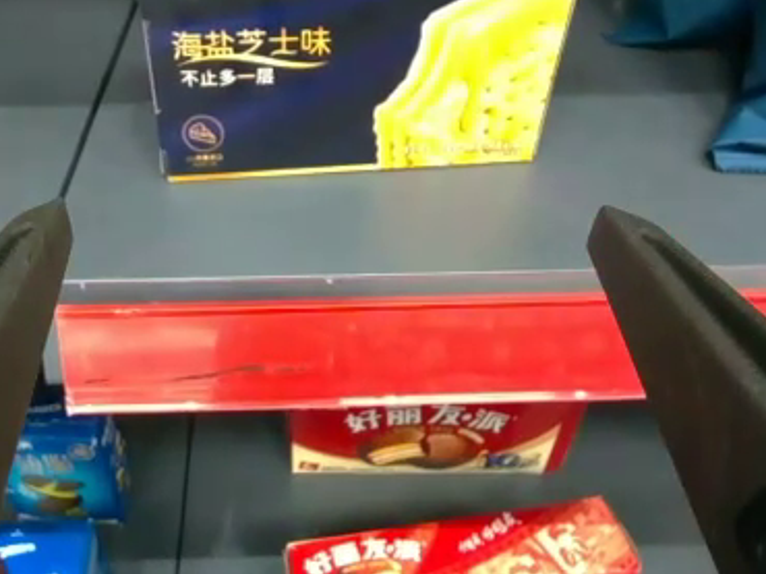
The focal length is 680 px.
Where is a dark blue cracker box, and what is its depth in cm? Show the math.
Pixel: (357, 11)
Endpoints: (146, 40), (568, 21)
Span in the image = √((568 − 146)² + (40 − 21)²) = 422 px
True span ≈ 15.6 cm
Depth = focal length × true span ÷ span in the image = 680 × 15.6 ÷ 422 = 25.1 cm
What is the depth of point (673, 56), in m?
0.369
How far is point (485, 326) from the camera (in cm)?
23.3
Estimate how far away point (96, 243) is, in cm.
25.4
